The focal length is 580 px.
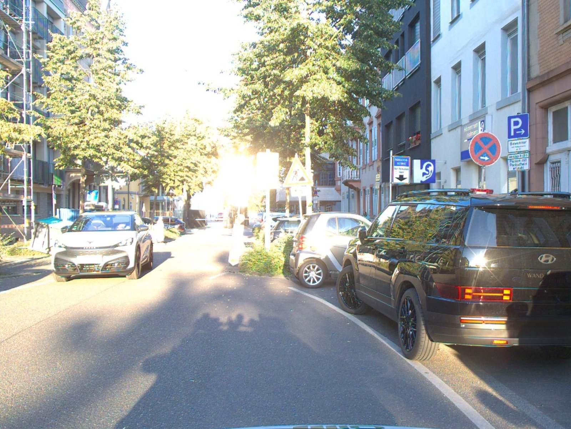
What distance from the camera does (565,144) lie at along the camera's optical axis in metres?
12.7

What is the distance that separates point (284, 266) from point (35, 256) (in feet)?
44.5

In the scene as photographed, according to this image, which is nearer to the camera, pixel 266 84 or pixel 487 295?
pixel 487 295

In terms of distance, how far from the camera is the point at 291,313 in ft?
29.1

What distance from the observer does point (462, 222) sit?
5337 millimetres

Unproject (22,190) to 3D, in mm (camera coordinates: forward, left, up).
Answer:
(32863, 14693, 1304)

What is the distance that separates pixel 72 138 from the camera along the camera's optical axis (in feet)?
80.1

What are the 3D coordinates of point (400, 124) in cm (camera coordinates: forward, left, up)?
(2760, -555, 415)

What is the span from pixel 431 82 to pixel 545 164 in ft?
31.1

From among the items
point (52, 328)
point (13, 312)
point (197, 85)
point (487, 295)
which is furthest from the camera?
point (197, 85)

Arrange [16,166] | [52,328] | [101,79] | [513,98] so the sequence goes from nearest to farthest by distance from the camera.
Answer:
[52,328], [513,98], [101,79], [16,166]

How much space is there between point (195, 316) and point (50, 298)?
11.7ft

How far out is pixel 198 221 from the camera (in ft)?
244

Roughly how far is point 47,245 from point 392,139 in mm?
16796

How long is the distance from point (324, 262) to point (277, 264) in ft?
9.22

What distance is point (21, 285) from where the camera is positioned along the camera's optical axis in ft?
43.0

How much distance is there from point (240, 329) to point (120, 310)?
255 cm

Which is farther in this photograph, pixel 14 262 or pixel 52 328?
pixel 14 262

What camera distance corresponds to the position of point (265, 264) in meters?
15.1

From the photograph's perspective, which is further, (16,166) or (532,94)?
(16,166)

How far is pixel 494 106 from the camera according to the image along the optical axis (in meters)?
16.3

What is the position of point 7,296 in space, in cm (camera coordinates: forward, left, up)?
(1125, 532, -149)

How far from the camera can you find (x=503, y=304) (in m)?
5.05
